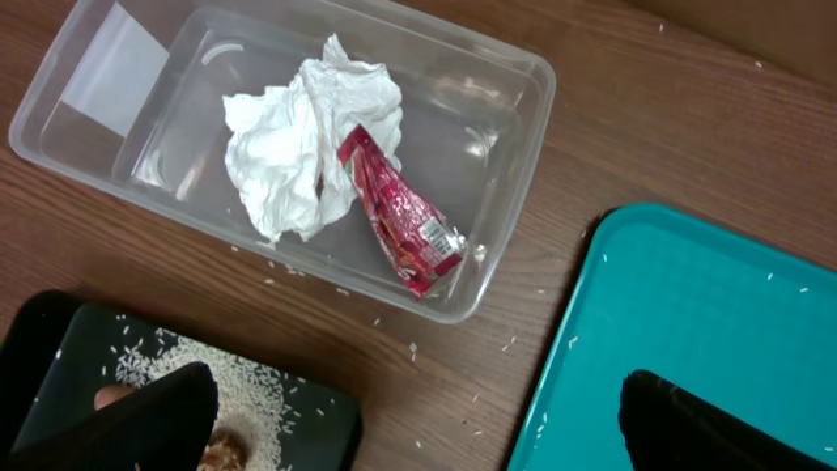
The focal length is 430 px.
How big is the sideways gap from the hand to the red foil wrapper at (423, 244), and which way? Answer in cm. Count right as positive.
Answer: 0.2
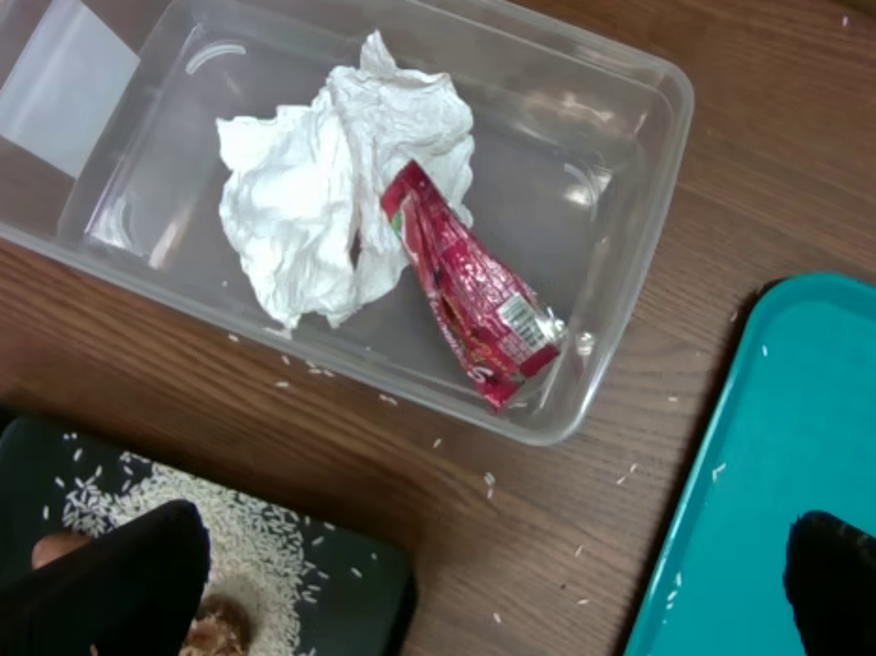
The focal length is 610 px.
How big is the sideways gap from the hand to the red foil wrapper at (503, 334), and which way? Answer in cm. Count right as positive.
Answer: 0.2
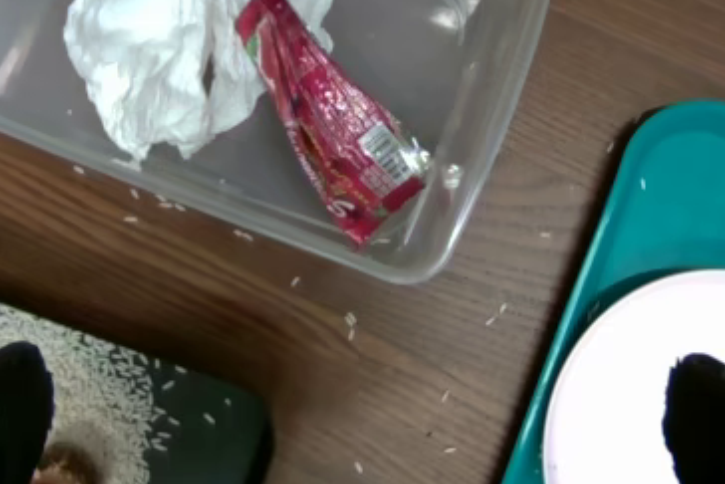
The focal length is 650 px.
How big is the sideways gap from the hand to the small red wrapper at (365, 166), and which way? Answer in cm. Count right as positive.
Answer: 0.2
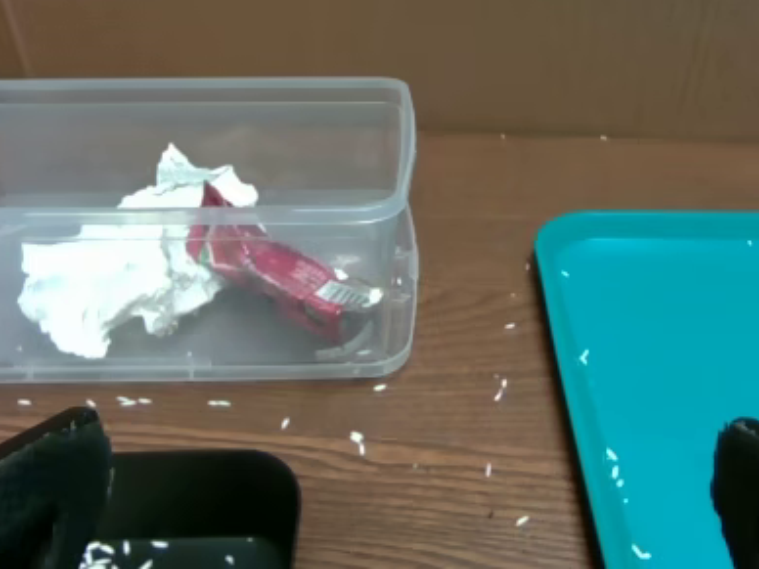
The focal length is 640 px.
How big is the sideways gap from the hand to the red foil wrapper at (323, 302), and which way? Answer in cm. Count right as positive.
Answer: -4.5
